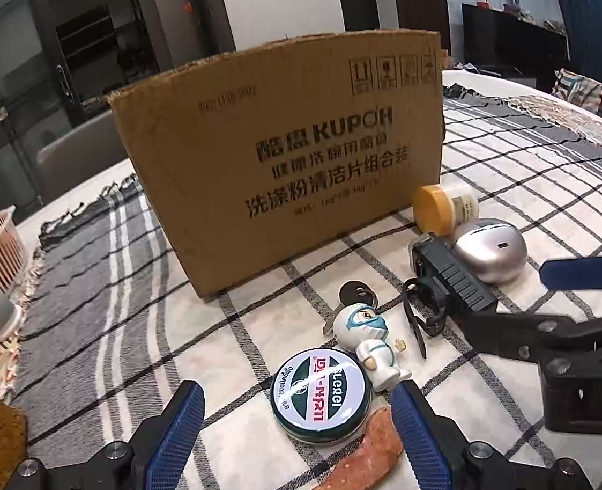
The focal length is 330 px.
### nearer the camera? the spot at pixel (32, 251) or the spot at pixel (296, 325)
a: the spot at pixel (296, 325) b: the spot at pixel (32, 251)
a

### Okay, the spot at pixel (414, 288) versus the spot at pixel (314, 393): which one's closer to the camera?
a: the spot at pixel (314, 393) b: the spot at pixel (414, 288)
a

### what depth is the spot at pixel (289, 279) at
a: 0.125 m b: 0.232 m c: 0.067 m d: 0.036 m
b

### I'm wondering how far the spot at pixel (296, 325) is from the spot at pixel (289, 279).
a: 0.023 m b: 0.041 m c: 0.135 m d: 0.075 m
b

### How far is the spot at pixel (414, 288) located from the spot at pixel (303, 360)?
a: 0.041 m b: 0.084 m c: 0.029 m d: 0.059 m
b

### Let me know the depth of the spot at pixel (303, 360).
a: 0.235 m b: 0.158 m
b

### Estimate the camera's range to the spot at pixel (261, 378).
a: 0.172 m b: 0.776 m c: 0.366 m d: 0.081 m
a

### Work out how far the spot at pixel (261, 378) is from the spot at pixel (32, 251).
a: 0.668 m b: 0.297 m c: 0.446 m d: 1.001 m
c

